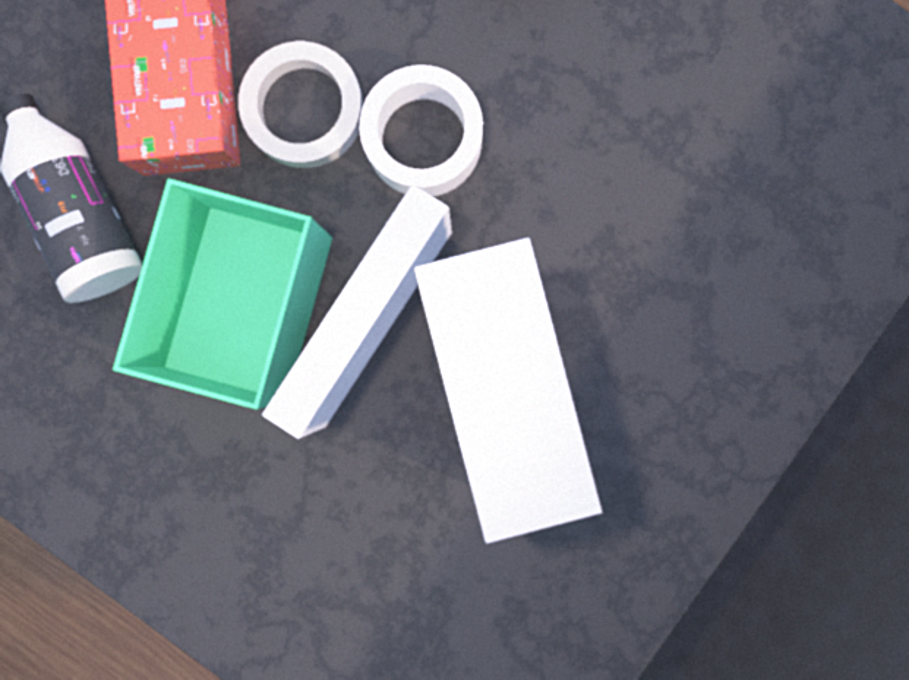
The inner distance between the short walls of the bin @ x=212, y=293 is 0.148 m.
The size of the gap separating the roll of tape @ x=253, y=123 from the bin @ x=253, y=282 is 0.053 m.
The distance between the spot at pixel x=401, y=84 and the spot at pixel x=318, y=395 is 0.280 m.
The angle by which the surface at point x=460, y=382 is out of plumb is 90 degrees.
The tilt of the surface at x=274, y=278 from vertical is 90 degrees.
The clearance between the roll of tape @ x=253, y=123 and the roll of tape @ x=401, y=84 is 0.007 m.
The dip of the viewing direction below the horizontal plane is 88 degrees.
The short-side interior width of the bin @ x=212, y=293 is 0.109 m.
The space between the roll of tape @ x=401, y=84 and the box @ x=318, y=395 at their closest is 0.015 m.
